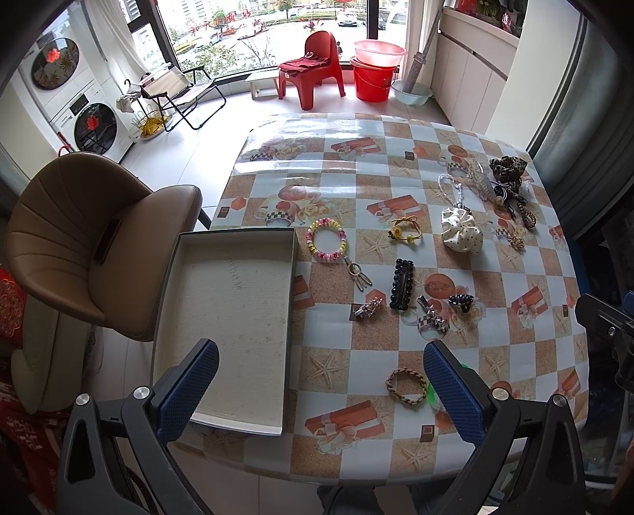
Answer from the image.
What depth would a depth sensor at the camera report for the point at [335, 248]? A rough figure will do. Use a full sentence.
=> The estimated depth of the point at [335, 248] from the camera is 38 centimetres.
Which is closer: the point at [134, 129], the point at [371, 286]? Use a full sentence.
=> Measured from the camera, the closer of the point at [134, 129] and the point at [371, 286] is the point at [371, 286].
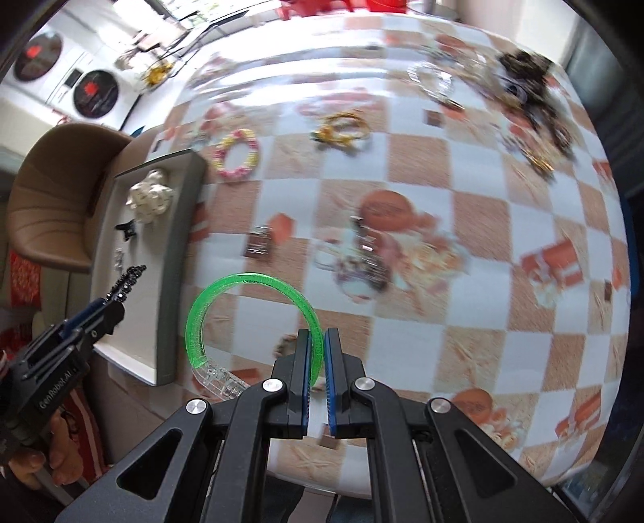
What depth would a depth sensor at the camera report for the point at [303, 276]? A rough figure will do. Use a full sentence.
=> The estimated depth of the point at [303, 276] from the camera is 23 centimetres.
Which is closer: the point at [134, 177], the point at [467, 295]? Use a full sentence.
=> Measured from the camera, the closer of the point at [134, 177] and the point at [467, 295] is the point at [467, 295].
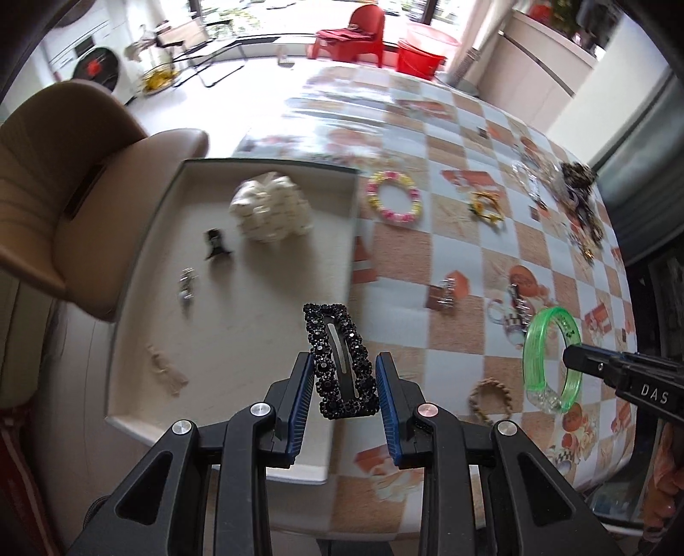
What depth would a depth sensor at the camera report for the point at [458, 85]? A rough figure will do. Use a full sentence.
=> The estimated depth of the point at [458, 85] from the camera is 127 centimetres.
Which is closer: the point at [300, 206], the point at [293, 234]? Use a full sentence.
=> Measured from the camera, the closer of the point at [300, 206] and the point at [293, 234] is the point at [300, 206].
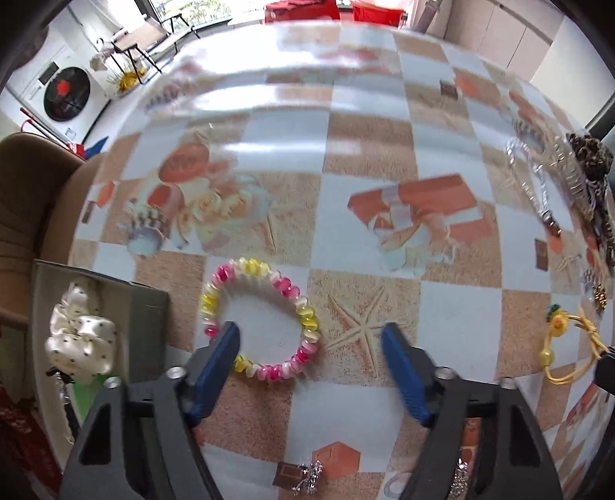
What depth would a depth sensor at the camera report for the point at [410, 427]? A rough figure will do. Use a full sentence.
=> The estimated depth of the point at [410, 427] from the camera is 11 centimetres.
Which is closer: the point at [404, 344], the point at [156, 142]? Use a full sentence.
=> Measured from the camera, the closer of the point at [404, 344] and the point at [156, 142] is the point at [404, 344].
